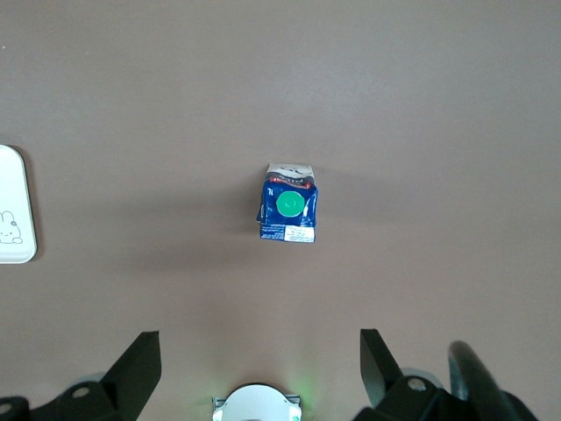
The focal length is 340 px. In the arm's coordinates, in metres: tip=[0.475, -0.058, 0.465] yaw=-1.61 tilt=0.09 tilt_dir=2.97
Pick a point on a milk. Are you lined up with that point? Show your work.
Milk: at (289, 213)
Going straight down, the gripper lands at: (274, 214)
Offset right in the image ~ 0.020 m
Offset up in the image ~ 0.002 m
Image right, in the arm's axes = (cos(yaw), sin(yaw)) = (cos(-1.61), sin(-1.61)) = (-0.039, -0.999)
Image up, in the arm's axes = (-sin(yaw), cos(yaw)) = (0.999, -0.039)
Move = offset right * image right + offset up * image up = 0.020 * (-0.039, -0.999) + 0.002 * (0.999, -0.039) = (0.001, -0.020) m
Target = tip + move = (0.475, -0.058) + (0.001, -0.020) = (0.476, -0.078) m
Length of the move = sqrt(0.001**2 + (-0.020)**2) = 0.02002 m
Lined up (within 0.02 m)? 0.02002 >= 0.02, so no
